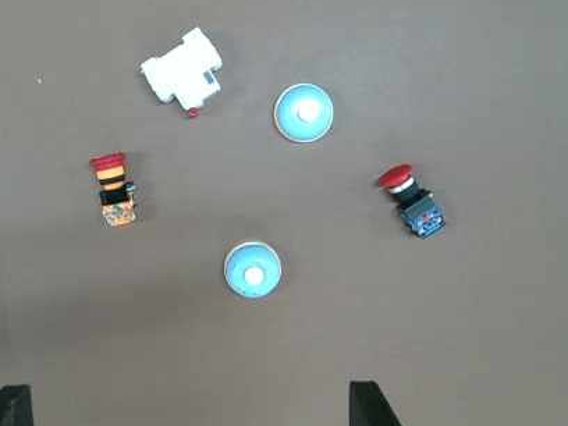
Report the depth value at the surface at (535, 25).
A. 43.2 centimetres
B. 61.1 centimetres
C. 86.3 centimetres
B.
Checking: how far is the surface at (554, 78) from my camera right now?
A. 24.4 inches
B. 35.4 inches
A.
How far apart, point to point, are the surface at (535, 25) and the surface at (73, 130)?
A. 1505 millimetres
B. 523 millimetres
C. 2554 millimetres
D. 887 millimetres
B.
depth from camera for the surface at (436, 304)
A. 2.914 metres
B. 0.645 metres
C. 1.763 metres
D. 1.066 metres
B.
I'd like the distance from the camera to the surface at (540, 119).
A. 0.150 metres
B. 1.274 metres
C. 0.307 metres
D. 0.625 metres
D.
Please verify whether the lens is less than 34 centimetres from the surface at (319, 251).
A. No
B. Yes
A.
